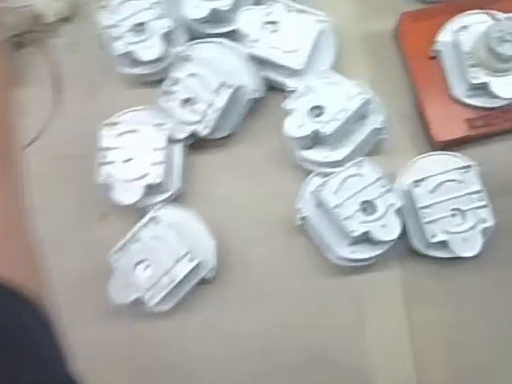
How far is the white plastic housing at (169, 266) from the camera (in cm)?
39.3
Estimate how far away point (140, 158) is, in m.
0.39
